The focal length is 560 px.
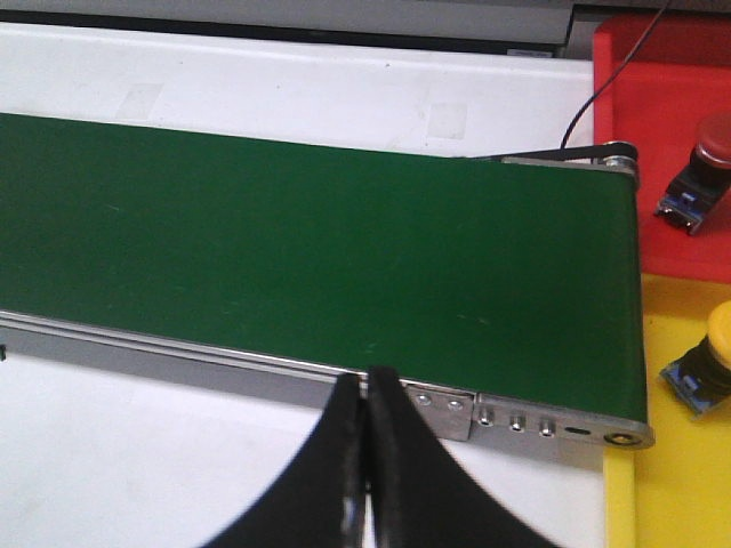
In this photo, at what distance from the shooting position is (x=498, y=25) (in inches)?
19.12

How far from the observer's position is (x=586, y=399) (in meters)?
0.259

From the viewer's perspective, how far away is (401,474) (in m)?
0.075

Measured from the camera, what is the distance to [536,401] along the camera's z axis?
260mm

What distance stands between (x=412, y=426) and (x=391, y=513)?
0.069ft

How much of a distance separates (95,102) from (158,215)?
0.237 metres

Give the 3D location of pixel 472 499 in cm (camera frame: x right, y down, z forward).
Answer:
(1.3, 2.9, 6.9)

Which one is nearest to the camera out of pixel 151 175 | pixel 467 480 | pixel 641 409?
pixel 467 480

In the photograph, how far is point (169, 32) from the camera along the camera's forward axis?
565 mm

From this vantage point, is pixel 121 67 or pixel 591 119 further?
pixel 121 67

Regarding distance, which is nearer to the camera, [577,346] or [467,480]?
[467,480]

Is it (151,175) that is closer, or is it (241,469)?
(241,469)

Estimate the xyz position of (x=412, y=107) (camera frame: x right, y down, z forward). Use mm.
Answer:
(43, -129, 474)

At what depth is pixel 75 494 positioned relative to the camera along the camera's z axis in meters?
0.328

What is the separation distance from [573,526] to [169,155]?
32.2cm

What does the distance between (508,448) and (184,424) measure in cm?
19.2

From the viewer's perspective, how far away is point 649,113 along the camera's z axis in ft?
1.449

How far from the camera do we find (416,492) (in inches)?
2.79

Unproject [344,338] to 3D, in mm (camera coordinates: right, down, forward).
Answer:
(-9, 40, 287)

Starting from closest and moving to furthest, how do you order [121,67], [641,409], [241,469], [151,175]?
1. [641,409]
2. [241,469]
3. [151,175]
4. [121,67]

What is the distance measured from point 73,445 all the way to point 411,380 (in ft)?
0.715

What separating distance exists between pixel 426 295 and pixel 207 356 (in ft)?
0.394

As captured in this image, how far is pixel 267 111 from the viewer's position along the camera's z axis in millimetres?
488
